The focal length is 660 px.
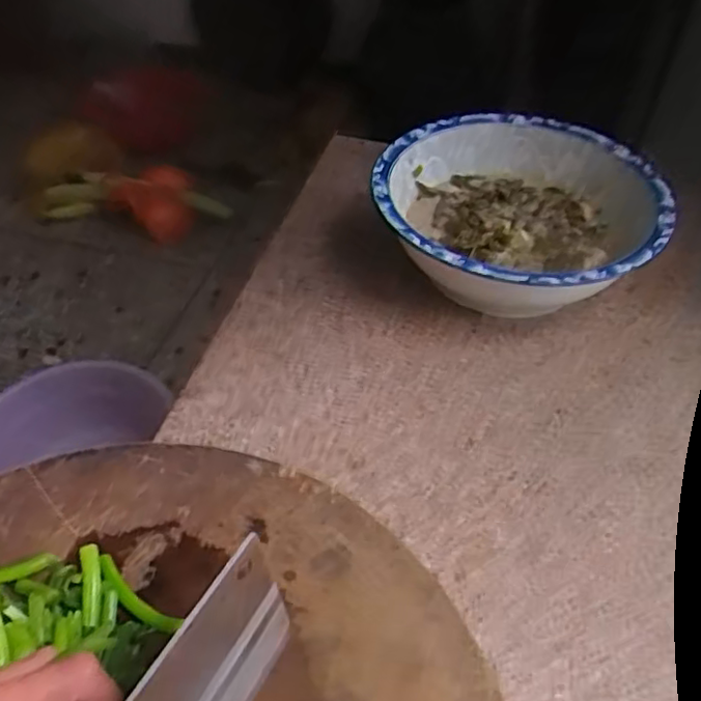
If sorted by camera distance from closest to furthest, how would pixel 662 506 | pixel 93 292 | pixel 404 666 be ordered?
pixel 404 666, pixel 662 506, pixel 93 292

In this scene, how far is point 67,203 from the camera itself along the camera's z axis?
5.968 feet

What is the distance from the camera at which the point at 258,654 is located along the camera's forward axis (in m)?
0.299

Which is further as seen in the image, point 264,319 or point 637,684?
point 264,319

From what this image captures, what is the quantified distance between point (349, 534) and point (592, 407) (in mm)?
216

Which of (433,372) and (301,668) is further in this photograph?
(433,372)

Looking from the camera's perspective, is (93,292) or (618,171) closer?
(618,171)

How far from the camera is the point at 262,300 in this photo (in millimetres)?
541

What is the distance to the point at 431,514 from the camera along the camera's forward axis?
16.32 inches

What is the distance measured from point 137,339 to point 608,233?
50.09 inches

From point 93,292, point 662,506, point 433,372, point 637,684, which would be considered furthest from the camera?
point 93,292

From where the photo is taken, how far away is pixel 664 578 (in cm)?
38.4

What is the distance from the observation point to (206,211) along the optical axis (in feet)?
6.002

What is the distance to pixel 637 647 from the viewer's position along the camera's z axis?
35.9 cm

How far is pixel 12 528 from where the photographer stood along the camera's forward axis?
0.358 metres

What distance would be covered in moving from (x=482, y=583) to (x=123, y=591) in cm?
19.8

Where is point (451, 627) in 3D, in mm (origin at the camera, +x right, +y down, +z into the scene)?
(50, 138, 329)

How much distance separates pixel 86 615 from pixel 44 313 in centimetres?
143.6

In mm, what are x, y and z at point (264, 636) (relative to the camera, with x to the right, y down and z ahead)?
(-39, 129, 299)

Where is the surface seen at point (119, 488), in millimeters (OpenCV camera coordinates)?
(-131, 78, 375)

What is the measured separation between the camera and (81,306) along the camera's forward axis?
167.0 centimetres

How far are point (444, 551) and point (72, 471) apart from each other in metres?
0.223

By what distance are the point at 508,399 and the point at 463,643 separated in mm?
197
